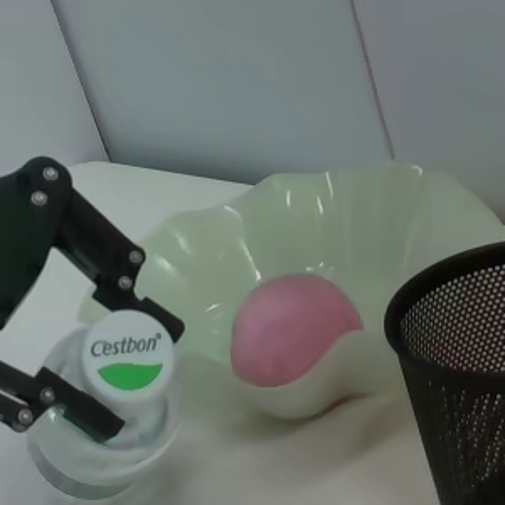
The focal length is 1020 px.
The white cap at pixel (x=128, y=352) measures 3.6 cm across.
